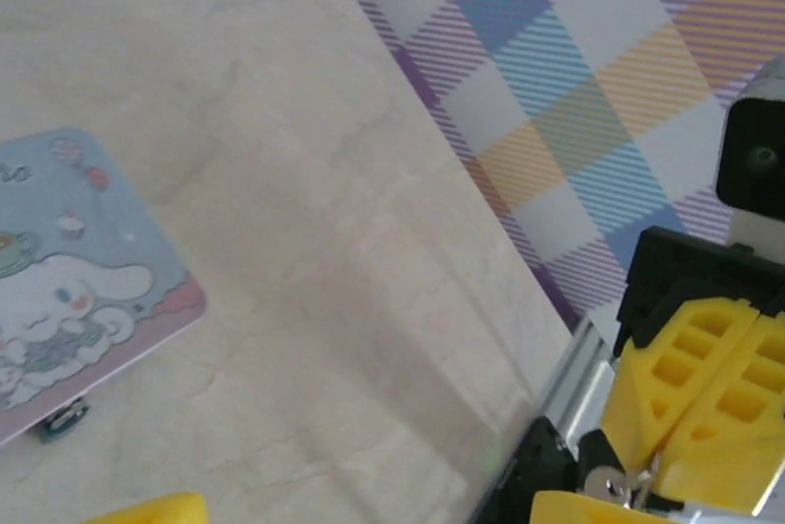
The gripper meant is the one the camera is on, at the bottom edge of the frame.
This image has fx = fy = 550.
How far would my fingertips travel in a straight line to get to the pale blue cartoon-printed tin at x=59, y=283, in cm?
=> 24.1
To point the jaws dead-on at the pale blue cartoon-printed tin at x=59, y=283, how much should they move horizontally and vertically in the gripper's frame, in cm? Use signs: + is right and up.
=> -15.3, -3.3
